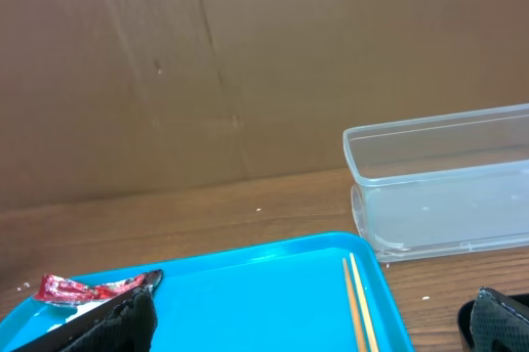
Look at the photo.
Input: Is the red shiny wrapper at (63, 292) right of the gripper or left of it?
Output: left
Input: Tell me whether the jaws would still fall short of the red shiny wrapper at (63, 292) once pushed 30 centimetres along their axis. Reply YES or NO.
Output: NO.
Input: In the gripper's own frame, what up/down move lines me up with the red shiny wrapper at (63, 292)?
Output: Down by 19.2 centimetres.
